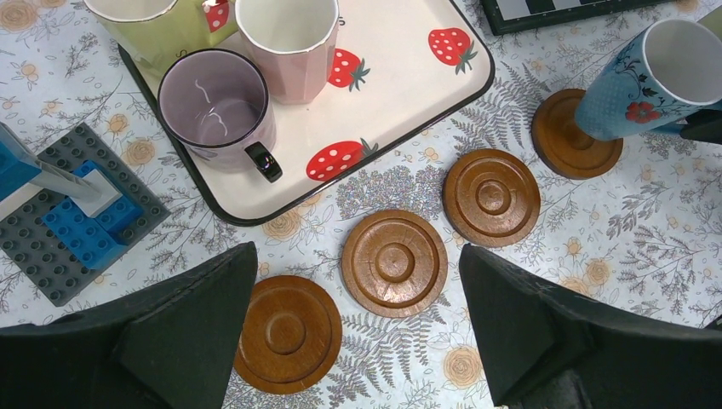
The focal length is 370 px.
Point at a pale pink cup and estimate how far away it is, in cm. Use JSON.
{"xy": [289, 27], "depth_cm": 34.6}
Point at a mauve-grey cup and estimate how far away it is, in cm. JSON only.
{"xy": [216, 111], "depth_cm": 38.2}
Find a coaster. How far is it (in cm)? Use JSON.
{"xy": [394, 264], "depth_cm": 37.7}
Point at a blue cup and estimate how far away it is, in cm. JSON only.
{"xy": [683, 74], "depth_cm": 33.0}
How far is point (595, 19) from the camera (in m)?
0.472
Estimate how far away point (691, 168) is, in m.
0.447
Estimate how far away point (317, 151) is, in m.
0.392
